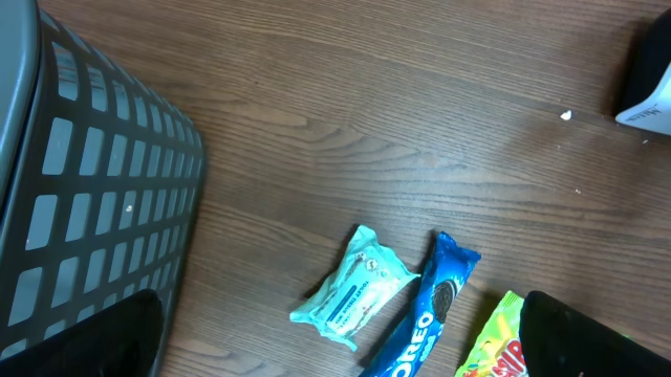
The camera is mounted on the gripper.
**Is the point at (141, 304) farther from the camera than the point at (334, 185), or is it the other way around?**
point at (334, 185)

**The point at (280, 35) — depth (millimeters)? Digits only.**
391

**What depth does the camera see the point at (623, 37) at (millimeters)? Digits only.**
372

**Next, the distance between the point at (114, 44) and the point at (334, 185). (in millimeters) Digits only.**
311

